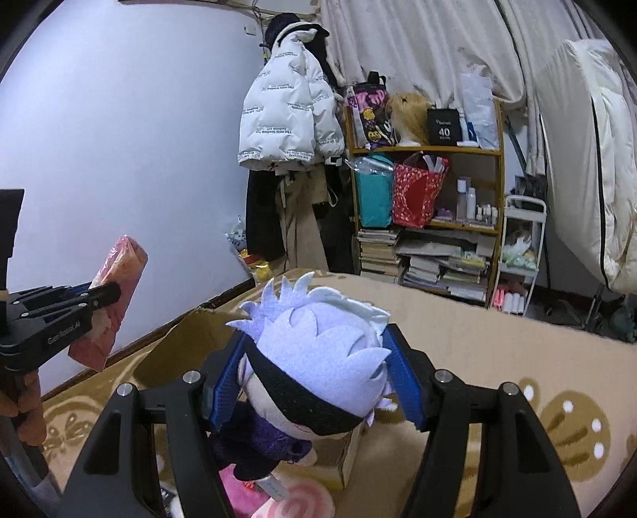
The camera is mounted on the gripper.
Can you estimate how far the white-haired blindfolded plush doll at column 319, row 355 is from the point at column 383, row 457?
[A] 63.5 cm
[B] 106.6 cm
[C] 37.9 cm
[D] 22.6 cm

[D]

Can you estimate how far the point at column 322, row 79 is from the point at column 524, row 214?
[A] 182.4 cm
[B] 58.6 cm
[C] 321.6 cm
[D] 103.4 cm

[D]

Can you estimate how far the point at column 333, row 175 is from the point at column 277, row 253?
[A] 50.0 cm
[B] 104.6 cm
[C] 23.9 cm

[A]

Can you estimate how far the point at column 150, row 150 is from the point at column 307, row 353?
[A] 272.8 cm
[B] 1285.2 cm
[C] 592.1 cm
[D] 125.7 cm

[D]

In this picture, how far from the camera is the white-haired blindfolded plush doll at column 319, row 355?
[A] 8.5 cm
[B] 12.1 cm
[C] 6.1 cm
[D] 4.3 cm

[A]

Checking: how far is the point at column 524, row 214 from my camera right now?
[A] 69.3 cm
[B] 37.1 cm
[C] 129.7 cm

[A]

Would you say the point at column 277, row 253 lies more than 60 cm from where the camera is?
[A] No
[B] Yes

[B]

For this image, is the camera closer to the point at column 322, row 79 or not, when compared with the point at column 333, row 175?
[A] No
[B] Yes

[B]

